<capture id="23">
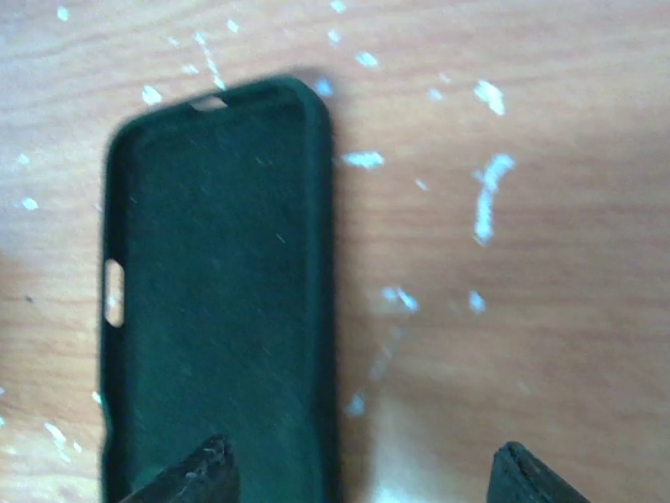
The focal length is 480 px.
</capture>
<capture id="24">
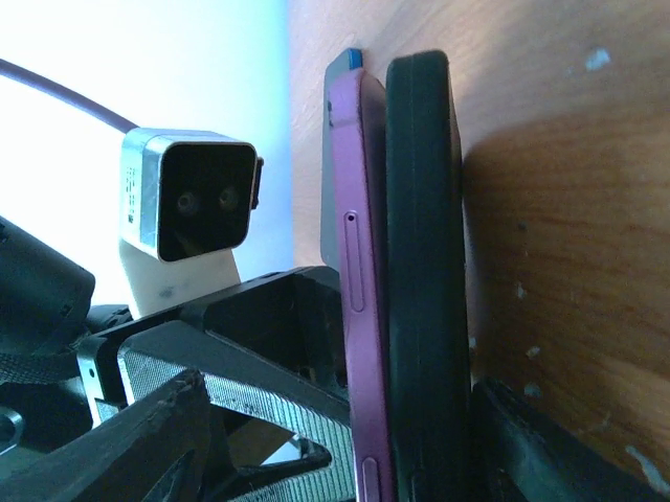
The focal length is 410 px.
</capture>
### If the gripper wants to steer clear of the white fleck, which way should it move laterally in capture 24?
left

